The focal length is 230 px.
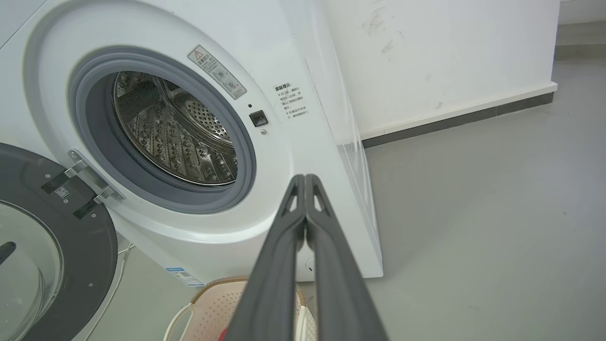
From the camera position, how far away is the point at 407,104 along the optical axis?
0.869m

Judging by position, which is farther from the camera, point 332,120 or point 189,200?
point 189,200

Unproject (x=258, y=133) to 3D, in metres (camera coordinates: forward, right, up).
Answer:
(0.361, -0.066, 0.052)

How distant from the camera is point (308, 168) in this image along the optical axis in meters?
0.365

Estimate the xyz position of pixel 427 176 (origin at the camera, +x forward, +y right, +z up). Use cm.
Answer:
(76.0, 41.7, -3.1)

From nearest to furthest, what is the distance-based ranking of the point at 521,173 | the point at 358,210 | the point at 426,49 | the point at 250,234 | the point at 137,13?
the point at 137,13 → the point at 358,210 → the point at 250,234 → the point at 521,173 → the point at 426,49

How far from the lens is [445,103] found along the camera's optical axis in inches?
33.14

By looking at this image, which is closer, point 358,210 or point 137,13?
point 137,13

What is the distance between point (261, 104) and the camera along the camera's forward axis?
13.02 inches

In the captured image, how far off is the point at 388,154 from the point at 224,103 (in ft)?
2.440

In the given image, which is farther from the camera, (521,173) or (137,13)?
(521,173)

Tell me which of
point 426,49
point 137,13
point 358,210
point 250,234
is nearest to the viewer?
point 137,13

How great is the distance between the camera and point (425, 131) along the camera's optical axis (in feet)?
3.003

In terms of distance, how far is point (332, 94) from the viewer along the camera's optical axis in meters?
0.415

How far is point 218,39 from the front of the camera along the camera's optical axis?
0.873 feet

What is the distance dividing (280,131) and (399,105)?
689 mm

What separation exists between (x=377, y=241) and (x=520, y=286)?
0.290 m

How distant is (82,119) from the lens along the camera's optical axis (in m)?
0.393

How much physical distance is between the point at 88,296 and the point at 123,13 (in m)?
0.555

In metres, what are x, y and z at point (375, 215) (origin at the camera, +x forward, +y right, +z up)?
(0.710, 0.228, -0.148)

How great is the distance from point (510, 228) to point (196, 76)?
734 millimetres

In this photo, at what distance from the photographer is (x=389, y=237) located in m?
0.643

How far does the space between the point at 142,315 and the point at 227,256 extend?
1.618ft
